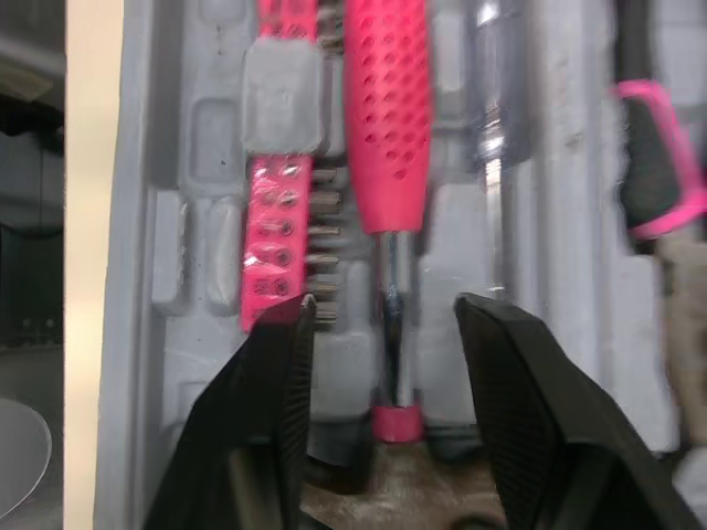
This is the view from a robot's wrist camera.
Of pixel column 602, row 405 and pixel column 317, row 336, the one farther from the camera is pixel column 317, row 336.
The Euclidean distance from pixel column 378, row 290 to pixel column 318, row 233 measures 2.2 cm.
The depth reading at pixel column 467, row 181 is 11.7 cm.
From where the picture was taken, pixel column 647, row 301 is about 11.5 cm away.
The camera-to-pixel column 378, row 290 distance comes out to 11.3 cm.
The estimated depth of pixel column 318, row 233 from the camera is 11.3 cm.
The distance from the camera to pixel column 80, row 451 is 11.7 cm.
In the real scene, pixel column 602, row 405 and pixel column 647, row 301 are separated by 7.0 cm, point to point.
